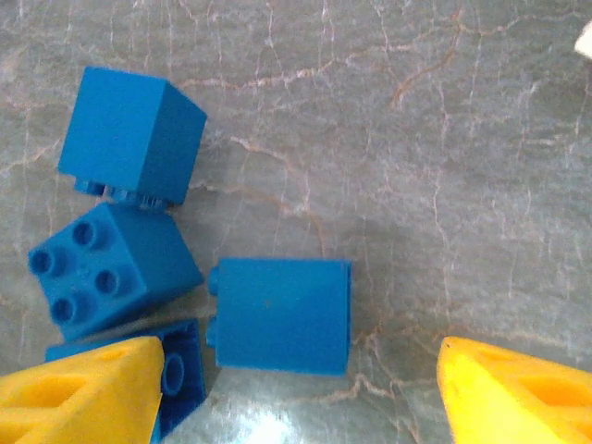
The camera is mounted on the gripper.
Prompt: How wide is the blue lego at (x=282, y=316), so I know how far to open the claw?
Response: 3.9 centimeters

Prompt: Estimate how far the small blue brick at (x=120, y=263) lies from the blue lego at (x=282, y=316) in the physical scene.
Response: 5.0 centimeters

